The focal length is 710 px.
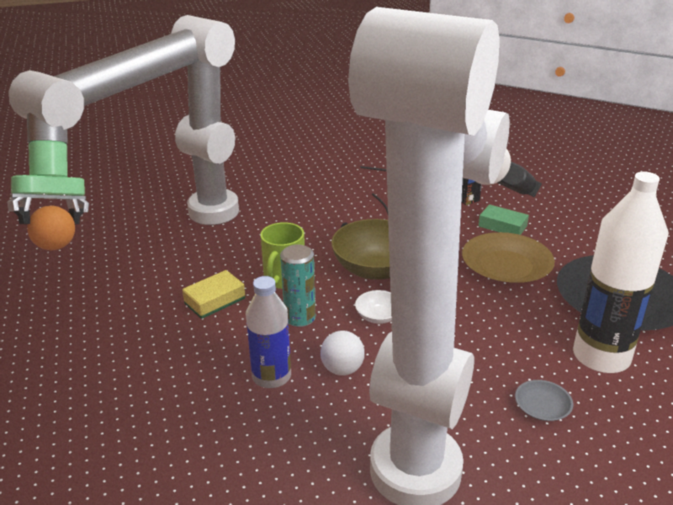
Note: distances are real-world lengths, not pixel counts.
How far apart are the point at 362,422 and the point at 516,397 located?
0.224 meters

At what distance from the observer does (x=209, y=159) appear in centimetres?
138.4

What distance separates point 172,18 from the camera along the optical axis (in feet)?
9.122

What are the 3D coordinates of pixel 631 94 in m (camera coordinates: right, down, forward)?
(0.811, -0.434, 1.962)

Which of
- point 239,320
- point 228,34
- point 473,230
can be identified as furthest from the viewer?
point 473,230

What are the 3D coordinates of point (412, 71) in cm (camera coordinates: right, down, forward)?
(5.8, -13.8, 54.6)

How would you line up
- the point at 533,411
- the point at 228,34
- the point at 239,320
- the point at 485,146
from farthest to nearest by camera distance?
1. the point at 228,34
2. the point at 239,320
3. the point at 533,411
4. the point at 485,146

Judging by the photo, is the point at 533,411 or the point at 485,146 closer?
the point at 485,146

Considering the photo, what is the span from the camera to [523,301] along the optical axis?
4.067ft

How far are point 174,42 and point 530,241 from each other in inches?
29.66

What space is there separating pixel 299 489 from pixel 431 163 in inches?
19.85

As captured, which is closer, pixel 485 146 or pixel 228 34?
pixel 485 146

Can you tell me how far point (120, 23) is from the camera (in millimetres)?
2737

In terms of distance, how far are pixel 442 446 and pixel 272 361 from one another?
0.287m

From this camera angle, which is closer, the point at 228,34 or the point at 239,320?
the point at 239,320

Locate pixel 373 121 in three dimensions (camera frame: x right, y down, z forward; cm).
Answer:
(9.8, -35.1, 191.1)

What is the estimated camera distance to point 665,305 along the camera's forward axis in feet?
3.982

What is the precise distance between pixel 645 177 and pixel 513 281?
349mm

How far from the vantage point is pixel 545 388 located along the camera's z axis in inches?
41.31

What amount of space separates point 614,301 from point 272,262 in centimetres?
54.8

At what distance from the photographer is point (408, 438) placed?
0.855 m

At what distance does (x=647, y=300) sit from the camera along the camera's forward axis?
3.372ft

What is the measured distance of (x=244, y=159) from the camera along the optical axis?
1.724 meters
